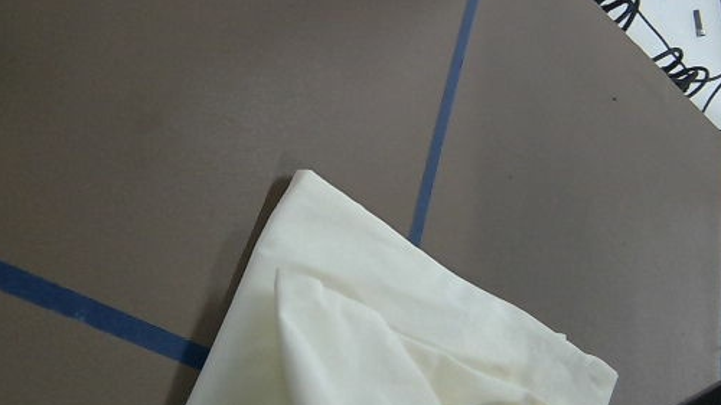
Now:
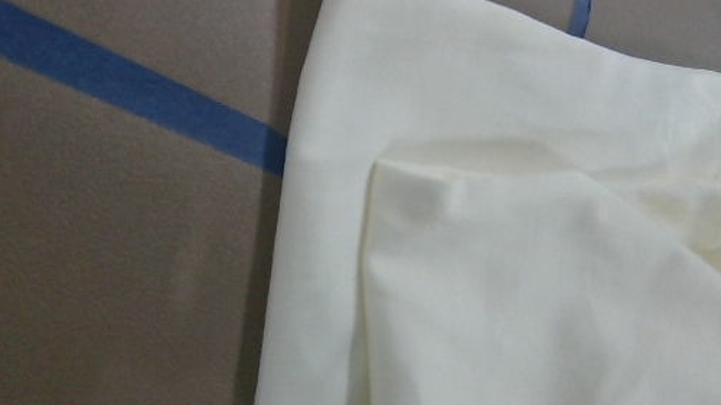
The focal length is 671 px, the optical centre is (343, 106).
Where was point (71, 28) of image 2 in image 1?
[120, 309]
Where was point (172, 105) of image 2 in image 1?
[164, 343]
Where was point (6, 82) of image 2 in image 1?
[91, 338]
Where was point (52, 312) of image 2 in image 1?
out of view
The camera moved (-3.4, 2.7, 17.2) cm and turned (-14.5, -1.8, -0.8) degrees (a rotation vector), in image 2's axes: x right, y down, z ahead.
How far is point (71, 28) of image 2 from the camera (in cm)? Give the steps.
In image 1: (120, 309)
Lens distortion: small
Corrected for the turn = (120, 309) rotated by (14.5, 1.8, 0.8) degrees = (150, 129)
Disparity in y = 129 − 28 = 101 px
Pixels from centre = 129 − 106 = 23 px
Depth = (focal length × move down − pixels from centre × move ahead) ÷ disparity = (671 × 2.7 − 23 × 17.2) ÷ 101 = (1811.7 − 395.6) ÷ 101 = 1416.1 ÷ 101 = 14.0 cm
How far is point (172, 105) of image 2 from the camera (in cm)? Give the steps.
In image 1: (164, 343)
Lens distortion: small
Corrected for the turn = (164, 343) rotated by (14.5, 1.8, 0.8) degrees = (193, 161)
Disparity in y = 161 − 105 = 56 px
Pixels from centre = 161 − 106 = 55 px
Depth = (focal length × move down − pixels from centre × move ahead) ÷ disparity = (671 × 2.7 − 55 × 17.2) ÷ 56 = (1811.7 − 946) ÷ 56 = 865.7 ÷ 56 = 15.5 cm
